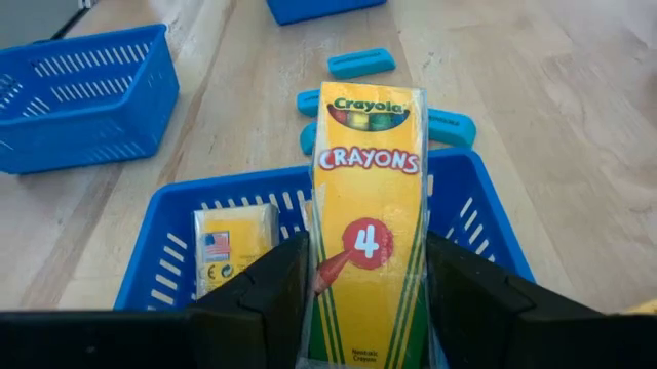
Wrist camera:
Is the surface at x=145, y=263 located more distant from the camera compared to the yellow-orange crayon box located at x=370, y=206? yes
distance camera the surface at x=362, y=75 29.1 cm
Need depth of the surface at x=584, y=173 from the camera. 19.9 cm
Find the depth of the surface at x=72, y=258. 21.2 cm
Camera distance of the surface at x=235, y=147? 25.7 cm
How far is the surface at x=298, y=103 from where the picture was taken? 26.3 cm
